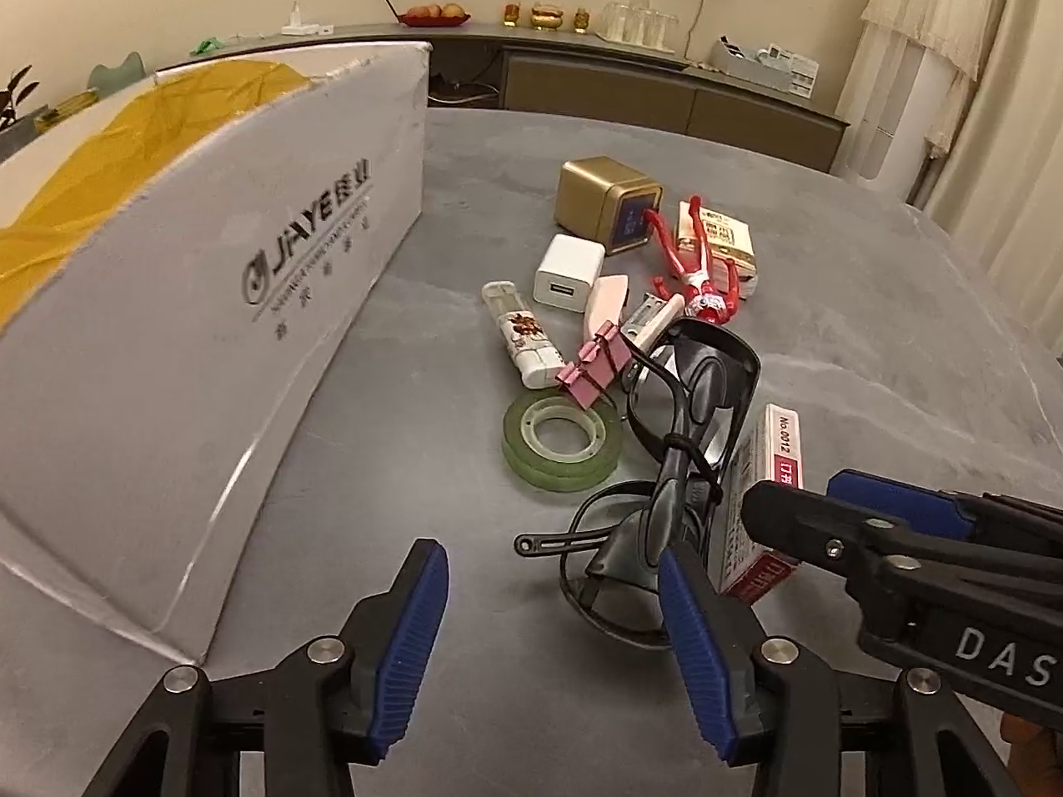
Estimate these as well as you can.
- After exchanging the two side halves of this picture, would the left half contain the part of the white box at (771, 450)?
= yes
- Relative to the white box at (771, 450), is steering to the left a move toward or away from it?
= away from
